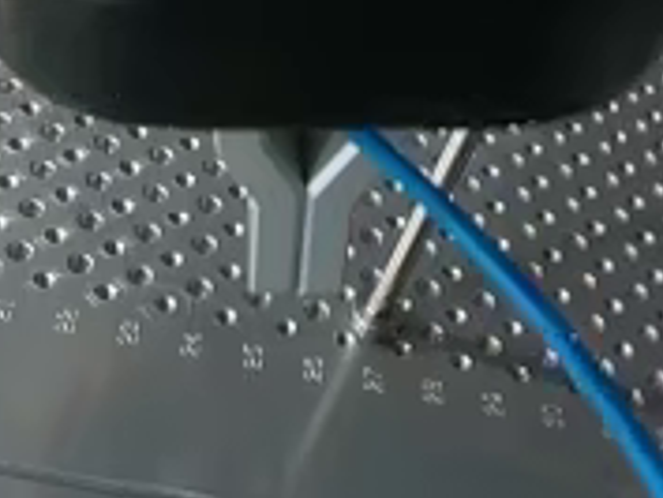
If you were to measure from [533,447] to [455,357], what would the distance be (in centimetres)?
3.8

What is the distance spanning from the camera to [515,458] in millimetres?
362

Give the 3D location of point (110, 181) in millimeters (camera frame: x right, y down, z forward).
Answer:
(-77, -24, 393)

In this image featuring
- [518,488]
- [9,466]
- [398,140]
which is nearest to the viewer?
[9,466]

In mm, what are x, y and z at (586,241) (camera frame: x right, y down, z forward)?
(96, -3, 443)

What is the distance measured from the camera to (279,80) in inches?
3.49

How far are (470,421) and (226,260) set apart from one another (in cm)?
9.5

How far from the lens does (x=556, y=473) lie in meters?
0.363

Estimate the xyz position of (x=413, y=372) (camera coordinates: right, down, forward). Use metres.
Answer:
(0.026, 0.040, 0.374)

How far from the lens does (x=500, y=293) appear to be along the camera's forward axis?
41.0 centimetres

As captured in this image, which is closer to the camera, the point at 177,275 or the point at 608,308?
the point at 177,275

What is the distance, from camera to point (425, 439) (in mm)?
357

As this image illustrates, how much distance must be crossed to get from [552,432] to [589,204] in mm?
118

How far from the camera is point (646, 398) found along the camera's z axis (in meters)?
0.396

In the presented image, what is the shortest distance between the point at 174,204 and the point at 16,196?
5.5 cm

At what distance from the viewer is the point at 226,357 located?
0.356m

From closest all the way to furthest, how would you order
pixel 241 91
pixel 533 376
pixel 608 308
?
pixel 241 91 → pixel 533 376 → pixel 608 308

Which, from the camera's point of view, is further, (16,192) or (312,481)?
(16,192)

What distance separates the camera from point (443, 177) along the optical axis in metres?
0.334

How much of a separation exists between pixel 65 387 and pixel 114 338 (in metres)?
0.024

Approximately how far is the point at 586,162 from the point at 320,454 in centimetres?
19.8

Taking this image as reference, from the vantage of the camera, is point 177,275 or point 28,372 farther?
point 177,275

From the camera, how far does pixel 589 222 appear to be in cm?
45.2
